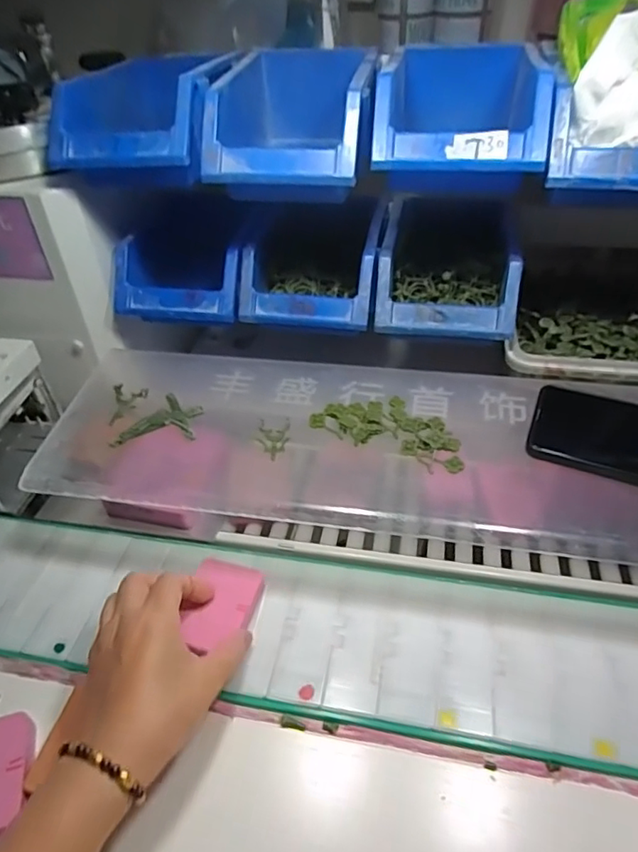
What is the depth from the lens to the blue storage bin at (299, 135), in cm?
49.1
